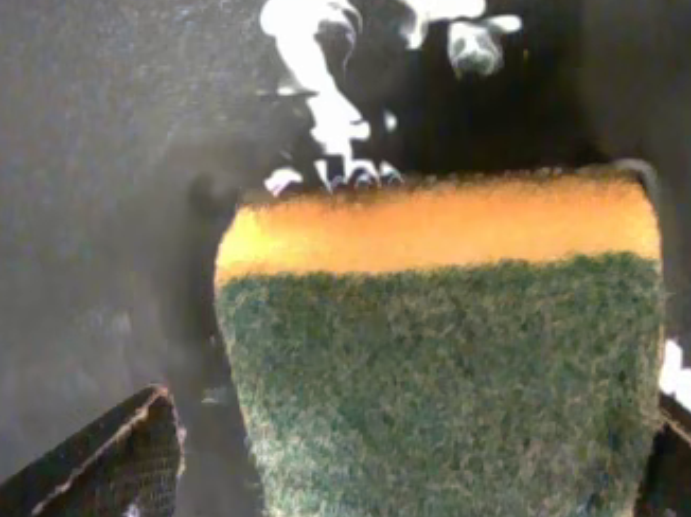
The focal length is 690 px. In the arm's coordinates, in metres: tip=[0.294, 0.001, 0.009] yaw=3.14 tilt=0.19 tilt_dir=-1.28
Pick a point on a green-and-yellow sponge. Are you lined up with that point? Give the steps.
Green-and-yellow sponge: at (437, 350)
Where the gripper would land: (397, 427)
Offset right in the picture ~ 0.006 m
Offset up in the picture ~ 0.016 m
Picture right, in the arm's axes = (cos(yaw), sin(yaw)) = (cos(3.14), sin(3.14)) = (-1.000, 0.002)
Picture up, in the arm's axes = (-sin(yaw), cos(yaw)) = (-0.002, -1.000)
Move = offset right * picture right + offset up * picture up = 0.006 * (-1.000, 0.002) + 0.016 * (-0.002, -1.000) = (-0.006, -0.016) m
Goal = tip + move = (0.294, 0.001) + (-0.006, -0.016) = (0.288, -0.015) m
Distance to move = sqrt((-0.006)**2 + (-0.016)**2) = 0.017 m
Lined up (within 0.02 m)? 0.017 < 0.02, so yes
